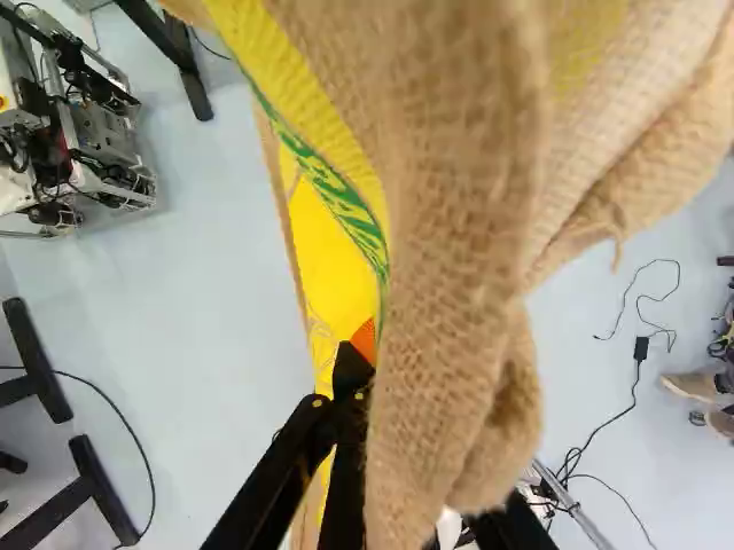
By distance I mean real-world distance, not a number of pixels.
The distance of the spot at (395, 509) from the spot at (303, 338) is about forty-seven inches.
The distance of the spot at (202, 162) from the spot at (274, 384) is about thirty-nine inches.
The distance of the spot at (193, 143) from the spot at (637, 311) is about eighty-four inches.
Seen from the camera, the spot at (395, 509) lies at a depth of three inches.
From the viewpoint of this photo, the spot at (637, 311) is fifty-one inches away.
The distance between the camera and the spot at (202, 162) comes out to forty-four inches.
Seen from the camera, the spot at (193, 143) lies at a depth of forty-four inches.
